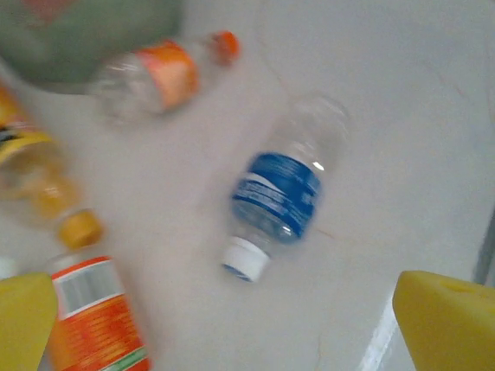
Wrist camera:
Operator check: the amber yellow-labelled bottle seen at <11, 156> left or right of TCP?

left

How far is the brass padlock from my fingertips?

I don't see any brass padlock in this image.

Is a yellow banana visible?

no

